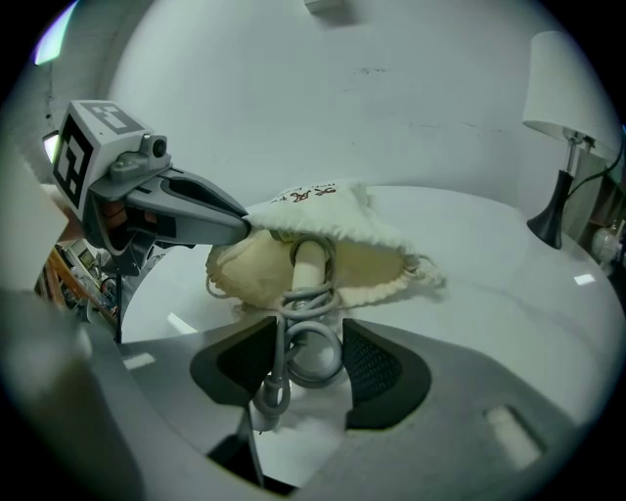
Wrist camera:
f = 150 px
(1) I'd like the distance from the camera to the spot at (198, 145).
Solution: Around 43.8 centimeters
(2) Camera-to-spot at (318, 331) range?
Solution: Around 9.4 centimeters
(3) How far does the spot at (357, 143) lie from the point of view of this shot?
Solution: Around 33.8 centimeters
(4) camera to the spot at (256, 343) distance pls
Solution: Around 7.2 centimeters
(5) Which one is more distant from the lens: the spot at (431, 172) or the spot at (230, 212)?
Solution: The spot at (431, 172)
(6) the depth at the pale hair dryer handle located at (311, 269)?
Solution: Around 12.1 centimeters
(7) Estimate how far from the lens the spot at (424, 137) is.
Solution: Around 27.1 centimeters
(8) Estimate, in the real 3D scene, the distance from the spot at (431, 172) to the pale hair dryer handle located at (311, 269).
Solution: Around 44.7 centimeters
